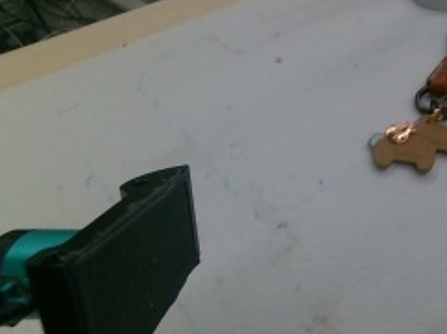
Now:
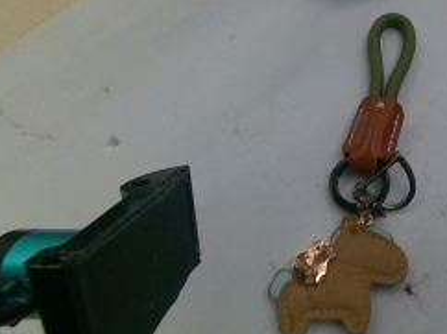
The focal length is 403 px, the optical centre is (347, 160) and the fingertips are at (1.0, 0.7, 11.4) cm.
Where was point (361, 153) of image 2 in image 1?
[438, 81]
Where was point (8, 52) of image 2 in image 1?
[222, 11]
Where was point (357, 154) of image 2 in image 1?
[436, 81]
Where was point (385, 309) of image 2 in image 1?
[443, 166]
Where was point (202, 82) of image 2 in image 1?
[337, 39]
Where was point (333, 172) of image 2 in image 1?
[418, 93]
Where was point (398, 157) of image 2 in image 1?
out of view
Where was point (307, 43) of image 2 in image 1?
[408, 30]
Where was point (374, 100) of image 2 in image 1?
out of view
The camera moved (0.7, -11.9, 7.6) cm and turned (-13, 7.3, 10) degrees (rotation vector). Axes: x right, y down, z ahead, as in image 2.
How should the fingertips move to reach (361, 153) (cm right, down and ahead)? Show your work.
In image 1: (438, 81)
Lens distortion: small
With the camera's turn undone = (438, 81) rotated by (13, -7.3, -10) degrees = (366, -29)
Shift in y = -29 − 153 = -182 px
Pixels from centre = -29 − 160 = -189 px
Depth = (focal length × move down − pixels from centre × move ahead) / shift = (403 × (-11.9) − (-189) × 7.6) / (-182) = (-4795.7 − (-1436.4)) / (-182) = -3359.3 / (-182) = 18.5 cm
Right of the camera = (x − centre x) × depth / focal length = (361 − 347) × 18.5 / 403 = 0.6 cm
Down from the camera = (y − centre y) × depth / focal length = (153 − 160) × 18.5 / 403 = -0.3 cm
From the fingertips = (right, down, depth) − fingertips = (0.6, -0.3, 18.5) − (1.0, 0.7, 11.4) = (-0.4, -1.0, 7.1) cm
Is that point where the fingertips would close? no
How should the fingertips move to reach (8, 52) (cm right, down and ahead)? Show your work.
In image 1: (222, 11)
Lens distortion: small
With the camera's turn undone = (222, 11) rotated by (13, -7.3, -10) degrees = (106, -82)
Shift in y = -82 − 52 = -134 px
Pixels from centre = -82 − 160 = -242 px
Depth = (focal length × move down − pixels from centre × move ahead) / shift = (403 × (-11.9) − (-242) × 7.6) / (-134) = (-4795.7 − (-1839.2)) / (-134) = -2956.5 / (-134) = 22.1 cm
Right of the camera ≈ -18.9 cm
Down from the camera ≈ -6.0 cm
From the fingertips = (right, down, depth) − fingertips = (-18.9, -6.0, 22.1) − (1.0, 0.7, 11.4) = (-19.9, -6.7, 10.7) cm
Is that point where the fingertips would close? no
